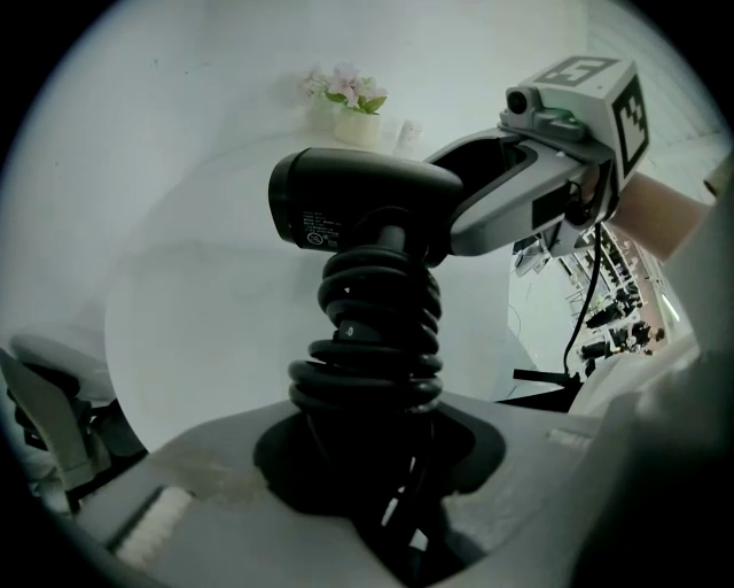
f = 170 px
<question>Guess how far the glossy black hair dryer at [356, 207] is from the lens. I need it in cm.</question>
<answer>About 10.4 cm.</answer>
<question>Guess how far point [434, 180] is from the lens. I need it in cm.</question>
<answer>About 8.2 cm.</answer>
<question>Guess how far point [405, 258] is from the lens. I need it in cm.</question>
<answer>About 8.8 cm.</answer>
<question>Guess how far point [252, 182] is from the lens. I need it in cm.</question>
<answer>About 18.7 cm.</answer>
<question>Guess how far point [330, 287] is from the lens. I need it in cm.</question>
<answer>About 9.1 cm.</answer>
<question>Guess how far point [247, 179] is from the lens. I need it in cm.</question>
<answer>About 18.5 cm.</answer>
